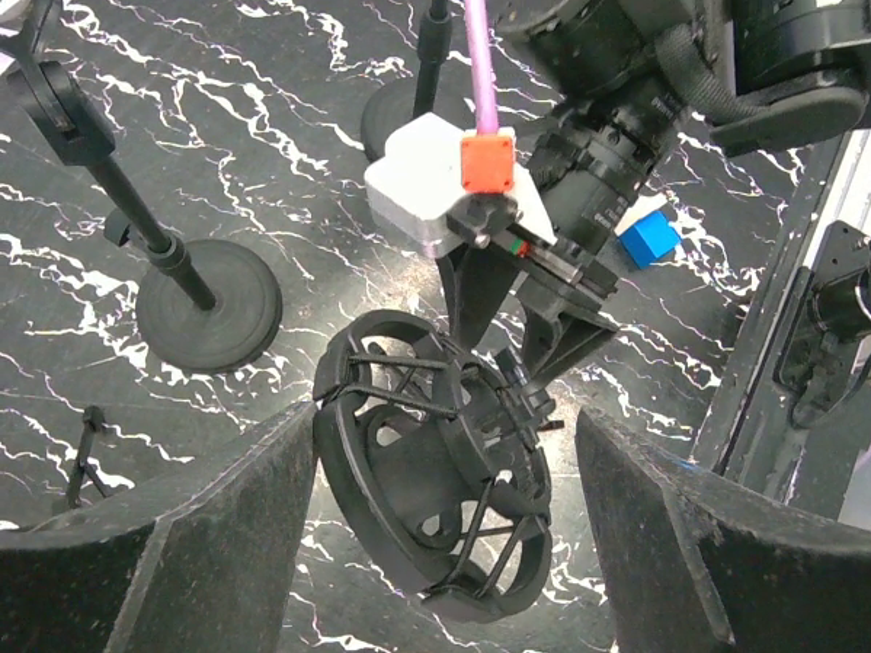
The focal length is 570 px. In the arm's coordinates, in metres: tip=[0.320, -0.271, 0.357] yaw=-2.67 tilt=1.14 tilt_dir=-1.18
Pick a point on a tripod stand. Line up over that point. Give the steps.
Tripod stand: pixel (208, 301)
Going straight down, the gripper lands at: (383, 472)
Gap right in the picture ~ -0.145 m
Gap up in the picture ~ 0.130 m
Picture right, in the arm's axes = (cos(yaw), sin(yaw)) = (cos(-2.67), sin(-2.67)) = (-0.891, -0.454)
Picture up, in the arm's axes = (-sin(yaw), cos(yaw)) = (0.454, -0.891)
Move = gap right * picture right + gap up * picture up = -0.145 * (-0.891, -0.454) + 0.130 * (0.454, -0.891) = (0.188, -0.050) m
Target = tip + move = (0.320, -0.271) + (0.188, -0.050) = (0.508, -0.321) m
Distance to move = sqrt(0.188**2 + (-0.050)**2) = 0.195 m
Lined up before the move (within 0.02 m)? 0.195 >= 0.02, so no
